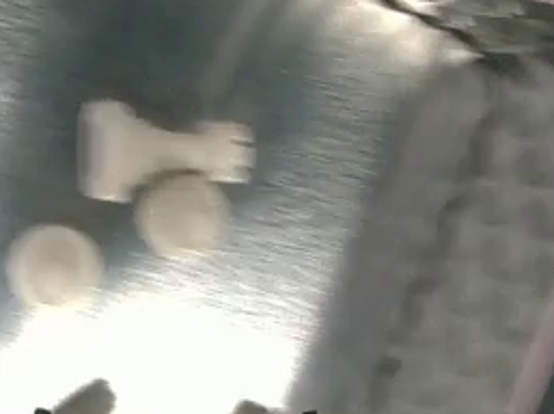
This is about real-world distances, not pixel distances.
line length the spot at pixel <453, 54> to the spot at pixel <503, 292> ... 52 millimetres.
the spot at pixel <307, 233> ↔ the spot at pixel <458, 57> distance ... 46 millimetres.
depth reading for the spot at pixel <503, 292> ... 146 millimetres.
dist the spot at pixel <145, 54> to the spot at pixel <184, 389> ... 65 millimetres.
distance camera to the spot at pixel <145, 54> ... 158 millimetres.
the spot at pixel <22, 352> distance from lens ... 158 millimetres.
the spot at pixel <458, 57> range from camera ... 173 millimetres.
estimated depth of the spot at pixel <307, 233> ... 169 millimetres.
